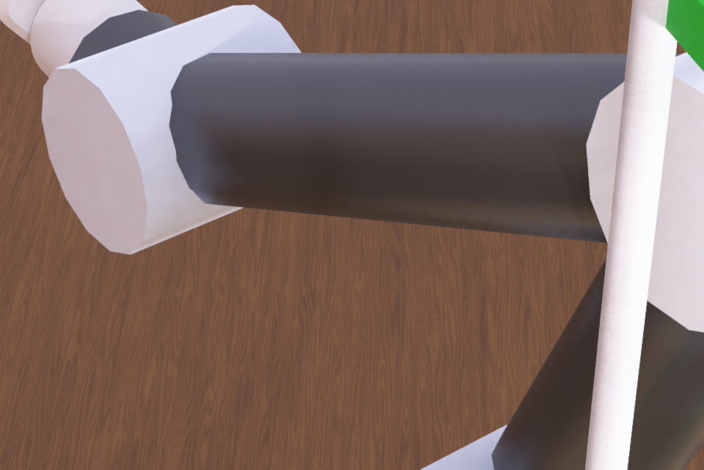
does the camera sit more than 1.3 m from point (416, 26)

Yes.

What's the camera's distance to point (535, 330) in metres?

Approx. 2.60 m.

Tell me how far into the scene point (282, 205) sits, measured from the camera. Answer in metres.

Approx. 1.03 m.

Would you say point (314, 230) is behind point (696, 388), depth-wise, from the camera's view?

Yes.

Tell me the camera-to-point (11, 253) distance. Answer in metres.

Approx. 2.73 m.

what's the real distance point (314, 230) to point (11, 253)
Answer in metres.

Approx. 0.40 m.

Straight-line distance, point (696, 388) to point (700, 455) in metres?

Approx. 1.58 m.

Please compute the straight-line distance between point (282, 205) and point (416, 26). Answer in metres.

Approx. 2.22 m.

